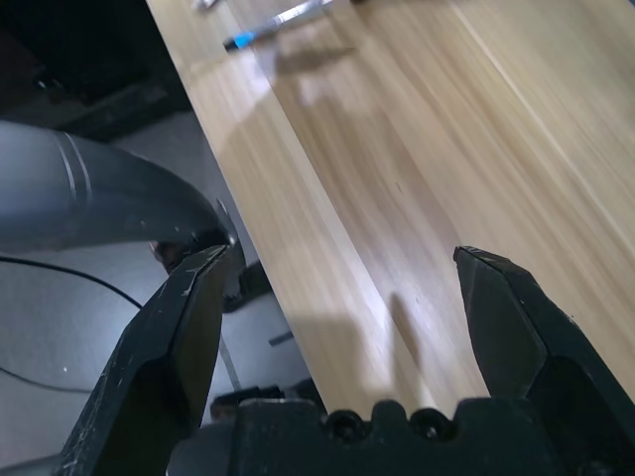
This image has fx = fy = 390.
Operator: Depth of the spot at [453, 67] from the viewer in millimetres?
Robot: 256 mm
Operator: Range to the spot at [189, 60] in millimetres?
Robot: 278 mm
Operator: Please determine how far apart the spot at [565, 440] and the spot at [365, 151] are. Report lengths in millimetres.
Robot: 194 mm
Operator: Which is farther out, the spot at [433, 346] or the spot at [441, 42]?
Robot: The spot at [441, 42]
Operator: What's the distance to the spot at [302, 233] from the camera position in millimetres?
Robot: 235 mm
